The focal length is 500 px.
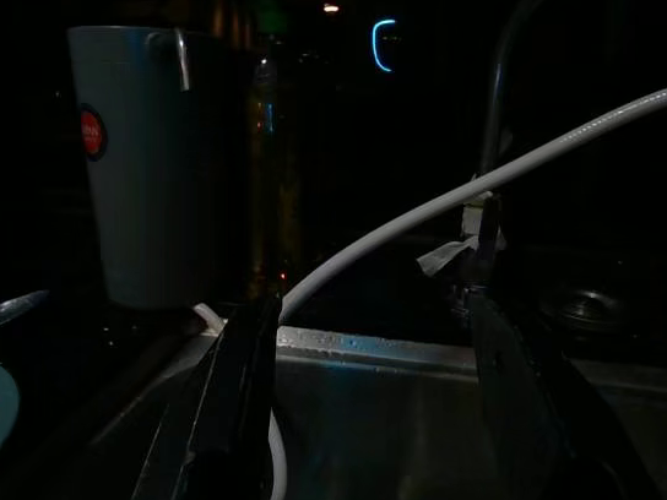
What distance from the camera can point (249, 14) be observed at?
0.439m

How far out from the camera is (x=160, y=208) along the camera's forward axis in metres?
0.425

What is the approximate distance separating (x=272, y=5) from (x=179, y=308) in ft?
0.949

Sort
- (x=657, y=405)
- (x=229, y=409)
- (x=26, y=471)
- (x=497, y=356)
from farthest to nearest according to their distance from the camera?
(x=657, y=405) → (x=26, y=471) → (x=497, y=356) → (x=229, y=409)

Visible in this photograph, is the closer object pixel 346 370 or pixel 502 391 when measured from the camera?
pixel 502 391

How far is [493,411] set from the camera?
0.092m

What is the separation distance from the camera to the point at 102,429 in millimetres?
344

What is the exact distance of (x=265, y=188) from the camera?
44.5 centimetres

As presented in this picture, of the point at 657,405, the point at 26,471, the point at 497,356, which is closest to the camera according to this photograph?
the point at 497,356

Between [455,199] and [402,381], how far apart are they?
0.177 m

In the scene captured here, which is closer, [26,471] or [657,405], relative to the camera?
[26,471]

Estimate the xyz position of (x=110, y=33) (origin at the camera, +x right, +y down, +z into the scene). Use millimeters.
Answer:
(-175, -171, 379)

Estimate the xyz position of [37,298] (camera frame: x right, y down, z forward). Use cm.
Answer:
(-25.7, 4.2, 42.8)

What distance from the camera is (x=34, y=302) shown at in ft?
1.390

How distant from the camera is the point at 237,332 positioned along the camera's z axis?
88mm

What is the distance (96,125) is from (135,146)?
0.122 feet

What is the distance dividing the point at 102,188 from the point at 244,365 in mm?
400

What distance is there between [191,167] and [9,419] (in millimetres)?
233

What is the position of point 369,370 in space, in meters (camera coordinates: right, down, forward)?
(0.032, 0.105, 0.433)

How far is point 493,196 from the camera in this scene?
38.1 cm

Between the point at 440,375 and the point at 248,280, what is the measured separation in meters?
0.206

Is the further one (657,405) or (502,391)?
(657,405)

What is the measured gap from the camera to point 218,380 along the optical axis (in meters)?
0.076
